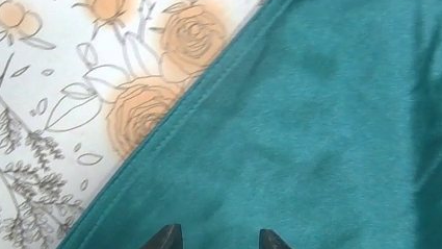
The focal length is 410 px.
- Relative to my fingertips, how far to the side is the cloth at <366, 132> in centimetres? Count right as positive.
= 6.7
